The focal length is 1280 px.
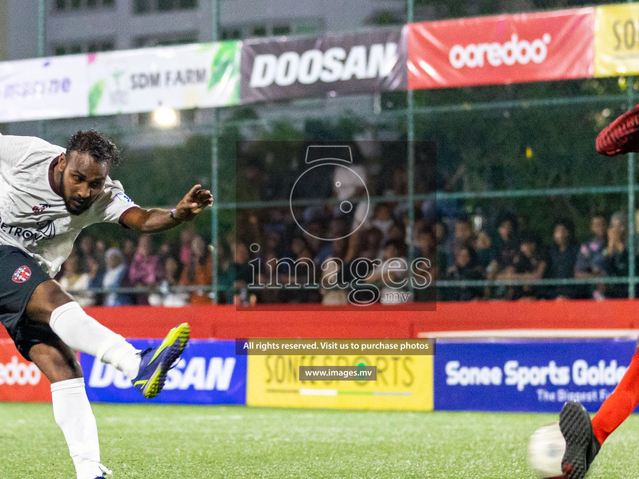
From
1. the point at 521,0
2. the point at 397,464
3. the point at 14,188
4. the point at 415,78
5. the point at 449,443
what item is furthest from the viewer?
the point at 521,0

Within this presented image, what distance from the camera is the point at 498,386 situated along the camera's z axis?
1339 cm

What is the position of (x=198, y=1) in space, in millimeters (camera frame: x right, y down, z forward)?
(-3731, -7341, 39739)

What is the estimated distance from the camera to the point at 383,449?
9.07 m

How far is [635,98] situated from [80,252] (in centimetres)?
871

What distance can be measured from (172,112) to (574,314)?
9011mm

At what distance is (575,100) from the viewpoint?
16.3 meters

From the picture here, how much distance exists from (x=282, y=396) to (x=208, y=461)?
595 cm

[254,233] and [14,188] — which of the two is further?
[254,233]

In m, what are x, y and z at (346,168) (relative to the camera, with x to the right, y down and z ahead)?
(0.41, -1.08, 19.59)

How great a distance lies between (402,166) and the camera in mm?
18881

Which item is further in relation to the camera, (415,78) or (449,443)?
(415,78)

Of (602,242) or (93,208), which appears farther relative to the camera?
(602,242)

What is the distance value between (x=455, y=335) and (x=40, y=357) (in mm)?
10181

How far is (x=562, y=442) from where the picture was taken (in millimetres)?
4801

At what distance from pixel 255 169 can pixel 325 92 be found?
349cm

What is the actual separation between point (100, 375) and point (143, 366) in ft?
32.7

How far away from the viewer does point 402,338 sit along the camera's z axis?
636 inches

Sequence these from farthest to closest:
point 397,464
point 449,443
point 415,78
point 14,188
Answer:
point 415,78
point 449,443
point 397,464
point 14,188

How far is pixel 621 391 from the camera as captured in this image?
507 centimetres

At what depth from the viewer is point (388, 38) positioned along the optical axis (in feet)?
53.6

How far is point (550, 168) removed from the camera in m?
21.0

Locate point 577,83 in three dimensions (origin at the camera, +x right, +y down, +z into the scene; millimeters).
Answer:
(4495, -2720, 22336)
